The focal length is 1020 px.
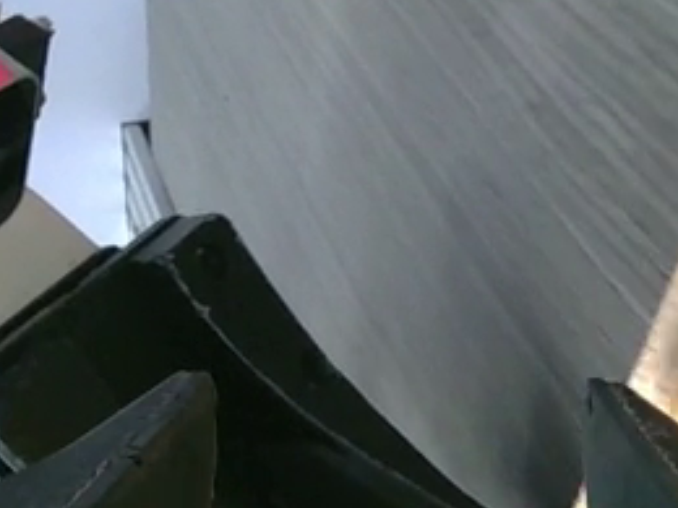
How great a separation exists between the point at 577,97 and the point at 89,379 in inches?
4.07

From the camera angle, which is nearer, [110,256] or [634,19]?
[634,19]

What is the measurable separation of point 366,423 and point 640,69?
94 mm

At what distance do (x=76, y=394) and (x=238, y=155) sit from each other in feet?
0.797

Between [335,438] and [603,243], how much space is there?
6.8 centimetres

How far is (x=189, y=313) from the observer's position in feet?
0.700

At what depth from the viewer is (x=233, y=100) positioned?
415mm

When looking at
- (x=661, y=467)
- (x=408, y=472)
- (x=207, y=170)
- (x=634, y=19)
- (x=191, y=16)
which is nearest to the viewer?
(x=661, y=467)

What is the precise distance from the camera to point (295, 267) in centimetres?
37.6

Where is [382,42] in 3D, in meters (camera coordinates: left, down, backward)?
(-0.011, -0.054, -0.263)

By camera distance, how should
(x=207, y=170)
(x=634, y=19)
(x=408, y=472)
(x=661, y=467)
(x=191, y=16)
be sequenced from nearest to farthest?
(x=661, y=467), (x=634, y=19), (x=408, y=472), (x=191, y=16), (x=207, y=170)

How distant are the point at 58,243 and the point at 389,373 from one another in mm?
118

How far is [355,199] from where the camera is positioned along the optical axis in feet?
0.989

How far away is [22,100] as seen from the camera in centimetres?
19.1

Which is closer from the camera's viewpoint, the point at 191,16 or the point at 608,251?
the point at 608,251

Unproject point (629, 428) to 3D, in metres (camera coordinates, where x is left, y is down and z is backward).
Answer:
(-0.033, 0.020, -0.115)

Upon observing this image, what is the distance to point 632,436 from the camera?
11.2cm

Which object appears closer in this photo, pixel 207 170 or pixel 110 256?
pixel 110 256

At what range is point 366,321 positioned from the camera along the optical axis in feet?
1.033

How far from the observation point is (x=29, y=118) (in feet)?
0.644

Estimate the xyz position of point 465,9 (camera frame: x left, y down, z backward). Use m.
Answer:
(-0.027, -0.052, -0.216)

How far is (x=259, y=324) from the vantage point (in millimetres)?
218

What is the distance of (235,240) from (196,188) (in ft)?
0.970
